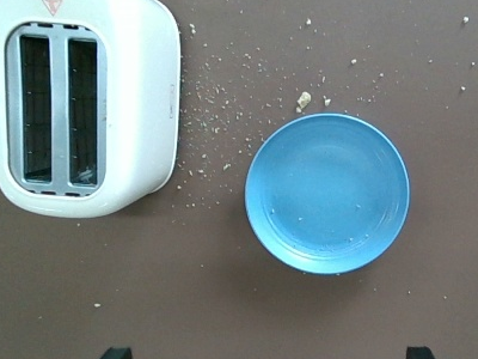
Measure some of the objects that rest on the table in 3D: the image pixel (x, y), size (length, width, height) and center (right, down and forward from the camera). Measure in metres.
- blue plate: [325, 193], [0.191, 0.190, 0.021], [0.107, 0.018, 0.558] m

